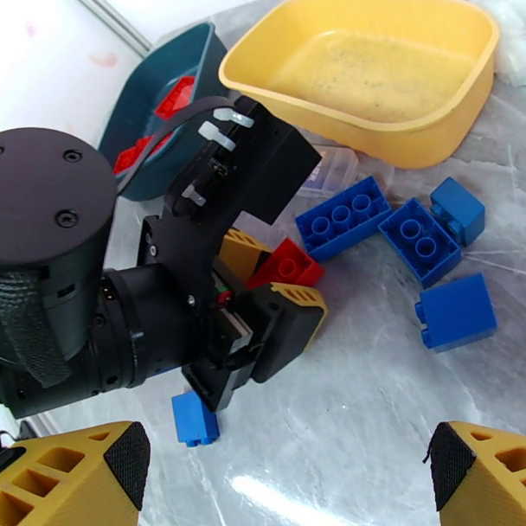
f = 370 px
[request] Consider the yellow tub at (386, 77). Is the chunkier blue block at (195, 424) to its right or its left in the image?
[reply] left
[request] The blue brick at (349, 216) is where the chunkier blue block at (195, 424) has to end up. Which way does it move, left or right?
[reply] right
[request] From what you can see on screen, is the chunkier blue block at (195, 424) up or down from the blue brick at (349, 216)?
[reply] down
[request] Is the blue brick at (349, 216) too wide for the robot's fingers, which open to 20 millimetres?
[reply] yes
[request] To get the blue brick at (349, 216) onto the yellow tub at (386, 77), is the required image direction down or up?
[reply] up
